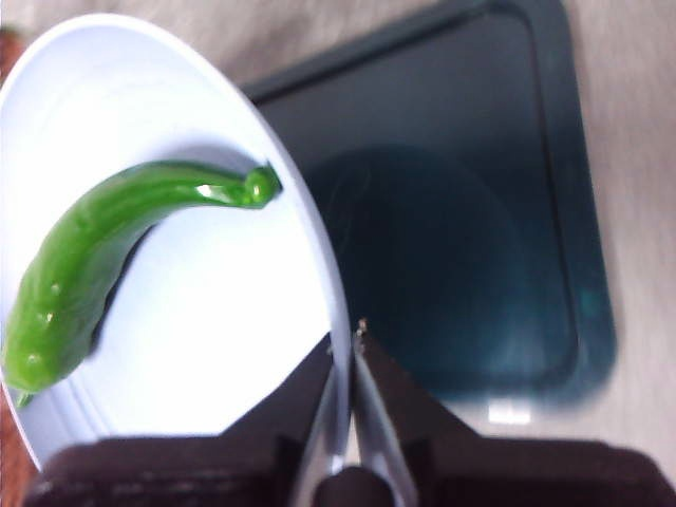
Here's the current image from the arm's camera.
Do you think the surface at [414, 179] or the surface at [332, 435] is closer to the camera?

The surface at [332, 435].

Can you tell how far the surface at [220, 116] is from the camera?

0.144 m.

Can you tell if the surface at [249, 252] is more than 0.07 m away from the camera? Yes or no?

Yes.

Please tell me the depth of the surface at [412, 69] as seen from the camera.

0.209 m.

Please tell me the depth of the surface at [573, 38] as seen from the camera.

0.180 m.

Could you work out the distance between the surface at [220, 116] and the surface at [248, 112]?

0.036 m.

Range to the surface at [248, 112]?

0.112 m.

